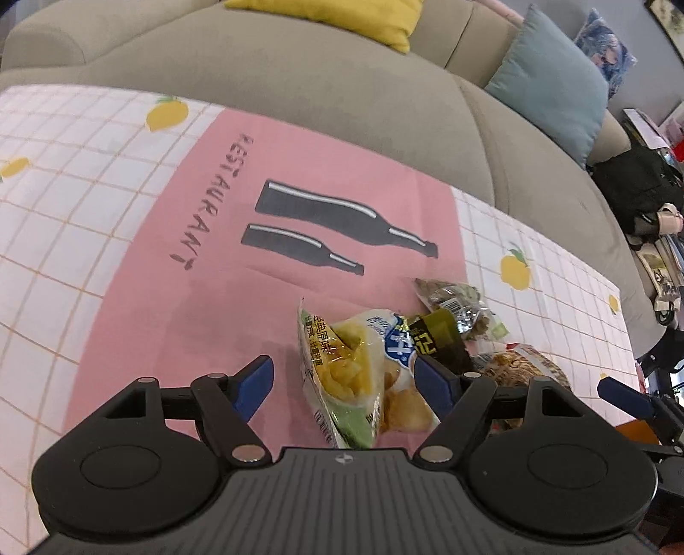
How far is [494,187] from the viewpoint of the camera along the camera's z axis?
1.500 feet

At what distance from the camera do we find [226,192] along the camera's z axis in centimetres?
24.0

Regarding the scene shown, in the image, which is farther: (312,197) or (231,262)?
(312,197)

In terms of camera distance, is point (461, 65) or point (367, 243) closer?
point (367, 243)

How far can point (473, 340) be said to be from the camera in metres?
0.256

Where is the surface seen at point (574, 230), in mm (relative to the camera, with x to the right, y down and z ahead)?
(443, -107, 489)

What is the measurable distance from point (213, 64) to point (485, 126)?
53.1cm

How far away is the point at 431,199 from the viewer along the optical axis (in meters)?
0.338

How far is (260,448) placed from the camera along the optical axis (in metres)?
0.062

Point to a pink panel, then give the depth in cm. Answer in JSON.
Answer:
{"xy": [193, 239], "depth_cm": 20.9}

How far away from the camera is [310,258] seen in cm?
23.8

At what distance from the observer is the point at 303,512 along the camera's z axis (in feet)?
0.144

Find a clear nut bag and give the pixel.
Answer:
(458,299)

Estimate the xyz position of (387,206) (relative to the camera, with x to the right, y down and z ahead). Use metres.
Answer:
(0.042, -0.076, 0.300)

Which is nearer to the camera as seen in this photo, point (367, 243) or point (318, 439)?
point (318, 439)

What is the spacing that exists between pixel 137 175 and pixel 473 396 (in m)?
0.279

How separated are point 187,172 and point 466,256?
0.277 metres

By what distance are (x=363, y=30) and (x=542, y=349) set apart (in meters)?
0.692

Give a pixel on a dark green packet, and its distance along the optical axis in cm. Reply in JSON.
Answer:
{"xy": [440, 342], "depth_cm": 18.6}

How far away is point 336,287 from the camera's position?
0.234 meters
